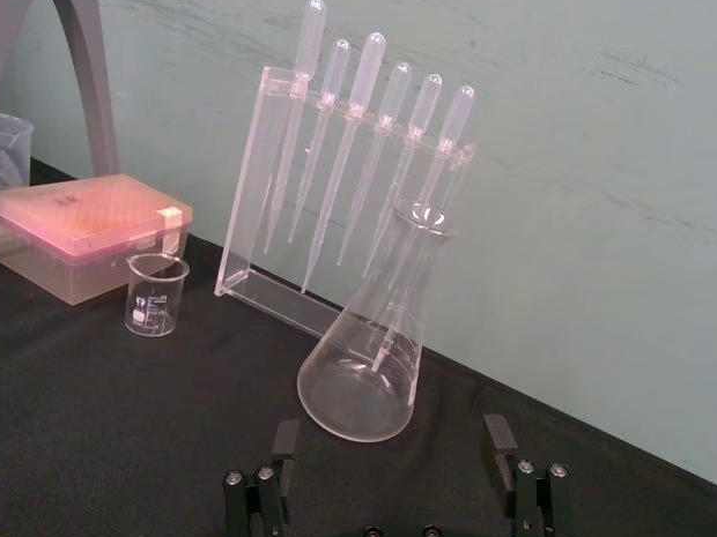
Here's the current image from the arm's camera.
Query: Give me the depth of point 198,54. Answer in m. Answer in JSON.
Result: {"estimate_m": 0.697}
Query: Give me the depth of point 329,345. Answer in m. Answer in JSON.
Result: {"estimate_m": 0.312}
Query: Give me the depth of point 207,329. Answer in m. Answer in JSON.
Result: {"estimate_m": 0.350}
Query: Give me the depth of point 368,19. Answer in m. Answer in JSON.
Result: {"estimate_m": 0.596}
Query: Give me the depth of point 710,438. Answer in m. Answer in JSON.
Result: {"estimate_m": 0.591}
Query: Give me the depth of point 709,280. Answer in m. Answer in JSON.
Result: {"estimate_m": 0.535}
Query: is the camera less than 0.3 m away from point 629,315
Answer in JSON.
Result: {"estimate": false}
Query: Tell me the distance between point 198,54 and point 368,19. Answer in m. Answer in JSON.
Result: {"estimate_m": 0.277}
